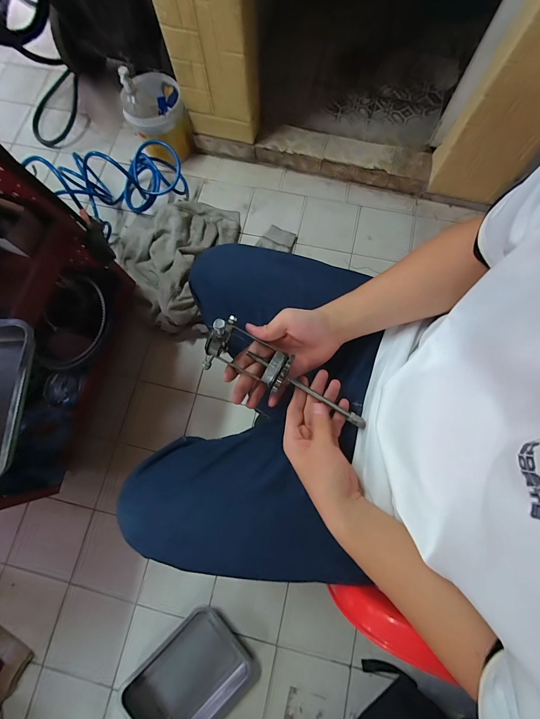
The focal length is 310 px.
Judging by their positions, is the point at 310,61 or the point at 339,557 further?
the point at 310,61

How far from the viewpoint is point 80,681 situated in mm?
802

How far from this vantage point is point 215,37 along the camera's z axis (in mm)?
777

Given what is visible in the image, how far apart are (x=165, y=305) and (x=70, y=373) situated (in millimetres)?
329

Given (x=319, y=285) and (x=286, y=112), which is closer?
(x=319, y=285)

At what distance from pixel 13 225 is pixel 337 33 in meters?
1.285

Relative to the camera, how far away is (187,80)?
0.904 m

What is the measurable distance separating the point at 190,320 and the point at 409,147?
969 mm

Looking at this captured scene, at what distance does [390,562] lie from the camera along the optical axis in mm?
332

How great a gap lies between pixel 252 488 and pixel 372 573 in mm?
174

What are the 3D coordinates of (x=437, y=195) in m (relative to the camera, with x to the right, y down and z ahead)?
(0.575, -0.562, 1.065)

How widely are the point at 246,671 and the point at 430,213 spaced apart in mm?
1466

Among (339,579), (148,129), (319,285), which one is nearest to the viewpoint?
(339,579)

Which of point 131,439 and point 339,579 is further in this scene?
point 131,439

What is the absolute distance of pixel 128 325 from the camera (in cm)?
94.3

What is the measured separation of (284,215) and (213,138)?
1.158ft

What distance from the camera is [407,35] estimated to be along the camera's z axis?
3.686 feet

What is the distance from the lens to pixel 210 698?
0.790m

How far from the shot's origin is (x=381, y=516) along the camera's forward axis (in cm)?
36.2

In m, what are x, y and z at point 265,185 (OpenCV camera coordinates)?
(-0.018, -0.625, 1.117)

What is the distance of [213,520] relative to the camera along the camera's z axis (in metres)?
0.422

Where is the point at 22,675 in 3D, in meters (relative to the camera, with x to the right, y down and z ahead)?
(-0.635, 0.813, 0.798)

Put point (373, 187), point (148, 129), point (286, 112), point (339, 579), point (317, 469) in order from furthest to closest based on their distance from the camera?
point (286, 112)
point (373, 187)
point (148, 129)
point (339, 579)
point (317, 469)
